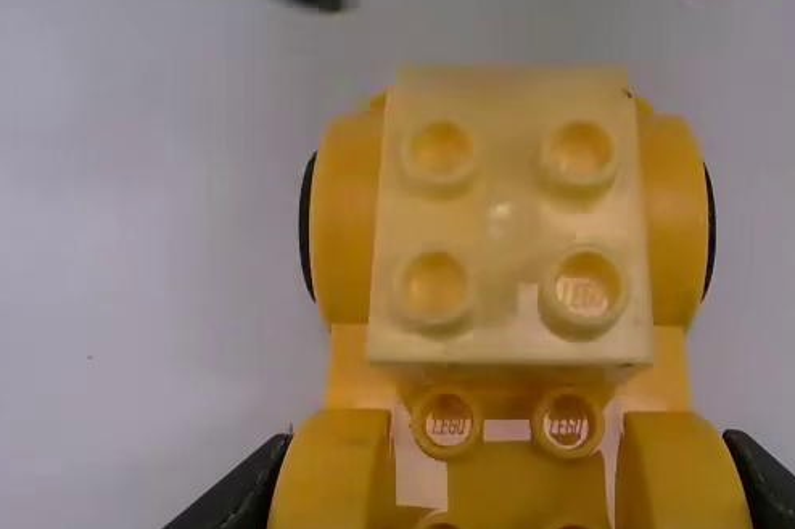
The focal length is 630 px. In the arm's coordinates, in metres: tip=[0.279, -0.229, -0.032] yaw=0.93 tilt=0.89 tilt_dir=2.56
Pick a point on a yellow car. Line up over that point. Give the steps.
Yellow car: at (514, 478)
Where the gripper would land: (490, 473)
Offset right in the picture ≈ 0.005 m
Offset up in the picture ≈ -0.001 m
Picture right, in the arm's axes = (cos(yaw), sin(yaw)) = (cos(0.93), sin(0.93)) = (0.598, 0.802)
Picture up, in the arm's axes = (-sin(yaw), cos(yaw)) = (-0.802, 0.598)
Move = offset right × picture right + offset up × picture up = 0.005 × (0.598, 0.802) + (-0.001) × (-0.802, 0.598) = (0.004, 0.003) m
Target = tip + move = (0.279, -0.229) + (0.004, 0.003) = (0.283, -0.226) m
Distance to move = √(0.004² + 0.003²) = 0.005 m
Lined up already (within 0.02 m)? 0.005 < 0.02, so yes
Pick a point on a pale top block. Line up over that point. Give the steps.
Pale top block: at (504, 216)
Where the gripper would land: (490, 473)
Offset right in the picture ≈ 0.005 m
Offset up in the picture ≈ 0.027 m
Picture right, in the arm's axes = (cos(yaw), sin(yaw)) = (cos(0.93), sin(0.93)) = (0.598, 0.802)
Picture up, in the arm's axes = (-sin(yaw), cos(yaw)) = (-0.802, 0.598)
Move = offset right × picture right + offset up × picture up = 0.005 × (0.598, 0.802) + 0.027 × (-0.802, 0.598) = (-0.019, 0.020) m
Target = tip + move = (0.279, -0.229) + (-0.019, 0.020) = (0.260, -0.209) m
Distance to move = √((-0.019)² + 0.020²) = 0.028 m
Lined up already (within 0.02 m)? 0.028 ≥ 0.02, so no
